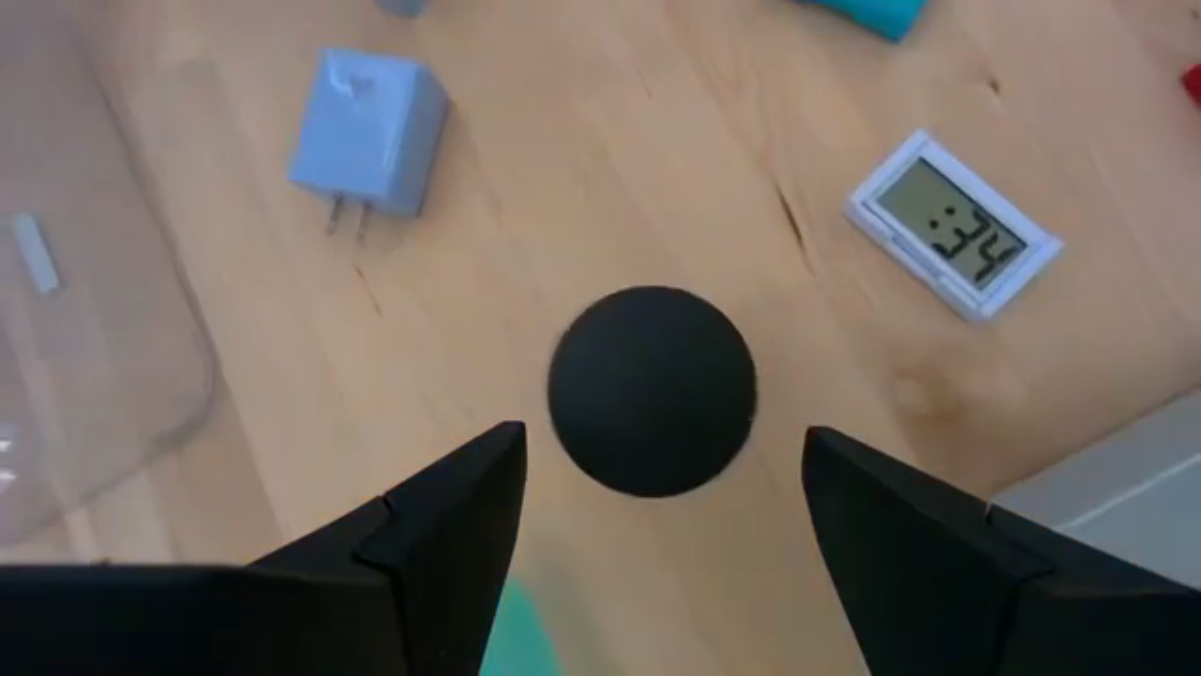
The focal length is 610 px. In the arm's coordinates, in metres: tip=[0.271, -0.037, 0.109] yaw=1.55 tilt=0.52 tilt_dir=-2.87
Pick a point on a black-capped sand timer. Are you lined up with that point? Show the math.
Black-capped sand timer: pixel (652, 393)
Going straight down, the gripper lands at: (662, 450)
Gap right in the picture ≈ 0.000 m
Gap up in the picture ≈ 0.009 m
Picture right, in the arm's axes = (cos(yaw), sin(yaw)) = (cos(1.55), sin(1.55)) = (0.021, 1.000)
Picture up, in the arm's axes = (-sin(yaw), cos(yaw)) = (-1.000, 0.021)
Move = gap right × picture right + gap up × picture up = 0.000 × (0.021, 1.000) + 0.009 × (-1.000, 0.021) = (-0.009, 0.000) m
New position = tip + move = (0.271, -0.037) + (-0.009, 0.000) = (0.262, -0.037) m
Length of the move = √((-0.009)² + 0.000²) = 0.009 m
Lined up (within 0.02 m)? 0.009 < 0.02, so yes
